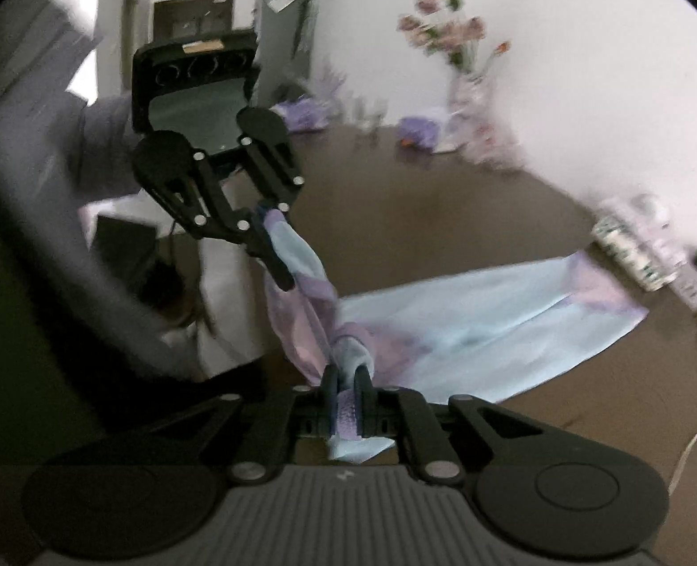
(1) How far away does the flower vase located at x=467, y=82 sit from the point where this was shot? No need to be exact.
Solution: About 886 mm.
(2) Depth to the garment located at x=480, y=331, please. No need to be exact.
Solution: About 288 mm.
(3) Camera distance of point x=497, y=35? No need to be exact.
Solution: About 759 mm.
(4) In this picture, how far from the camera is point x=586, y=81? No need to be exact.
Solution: About 577 mm.
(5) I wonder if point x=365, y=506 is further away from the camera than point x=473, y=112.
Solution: No.
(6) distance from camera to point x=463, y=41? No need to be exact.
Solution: About 777 mm.
